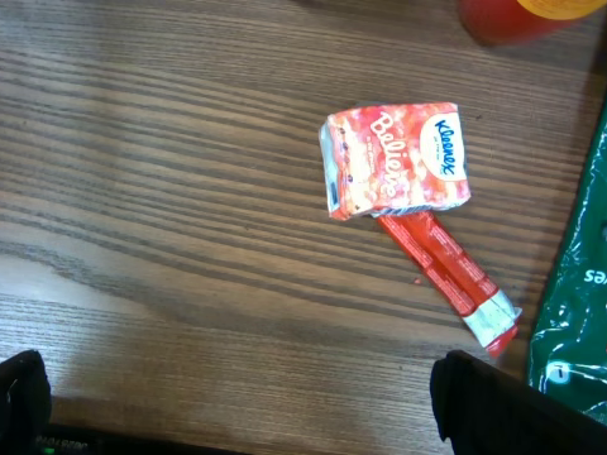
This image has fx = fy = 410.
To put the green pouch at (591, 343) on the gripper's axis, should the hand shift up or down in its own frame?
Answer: down
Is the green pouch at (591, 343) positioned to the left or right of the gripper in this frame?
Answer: right
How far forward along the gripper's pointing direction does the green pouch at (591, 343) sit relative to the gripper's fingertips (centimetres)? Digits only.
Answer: 12.0
